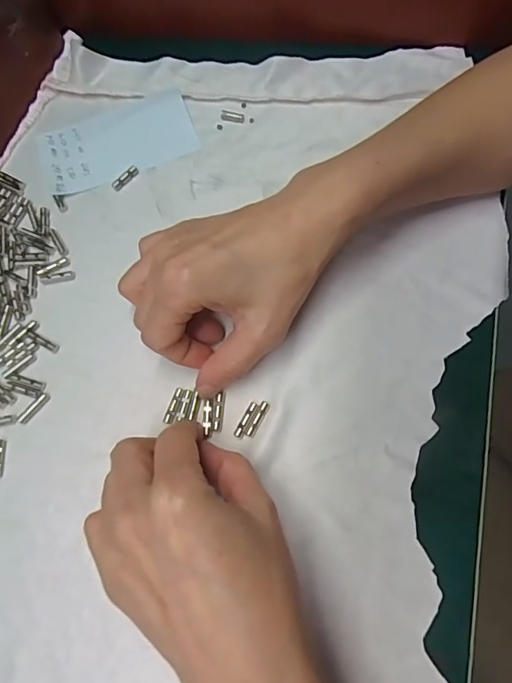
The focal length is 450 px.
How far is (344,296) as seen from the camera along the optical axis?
25.9 centimetres

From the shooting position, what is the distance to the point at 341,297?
0.849ft

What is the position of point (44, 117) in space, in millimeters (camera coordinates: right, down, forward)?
(-149, -157, 314)

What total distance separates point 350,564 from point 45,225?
0.879ft

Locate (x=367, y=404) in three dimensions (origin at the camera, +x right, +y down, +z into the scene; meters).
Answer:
(0.060, 0.034, 0.240)

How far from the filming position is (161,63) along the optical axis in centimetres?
32.3

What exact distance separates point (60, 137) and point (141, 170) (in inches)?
2.61

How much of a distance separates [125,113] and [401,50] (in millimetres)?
197

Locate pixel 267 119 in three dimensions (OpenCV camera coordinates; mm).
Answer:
(8, -151, 304)

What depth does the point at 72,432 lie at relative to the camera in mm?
249

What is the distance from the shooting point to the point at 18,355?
0.261 metres

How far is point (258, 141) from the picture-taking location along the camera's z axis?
299 mm

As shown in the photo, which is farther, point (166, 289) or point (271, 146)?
point (271, 146)

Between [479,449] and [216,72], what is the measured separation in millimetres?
300

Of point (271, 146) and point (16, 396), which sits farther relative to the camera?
point (271, 146)

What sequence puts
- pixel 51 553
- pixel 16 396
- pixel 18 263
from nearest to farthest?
pixel 51 553, pixel 16 396, pixel 18 263

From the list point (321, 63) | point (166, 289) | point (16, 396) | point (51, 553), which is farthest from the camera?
point (321, 63)

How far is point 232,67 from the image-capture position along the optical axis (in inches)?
12.66

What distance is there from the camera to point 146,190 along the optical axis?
294 millimetres

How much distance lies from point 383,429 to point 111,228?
0.676 ft

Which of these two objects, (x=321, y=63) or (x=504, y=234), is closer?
(x=504, y=234)

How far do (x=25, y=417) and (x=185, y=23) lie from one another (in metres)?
0.299

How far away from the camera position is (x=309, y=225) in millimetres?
209
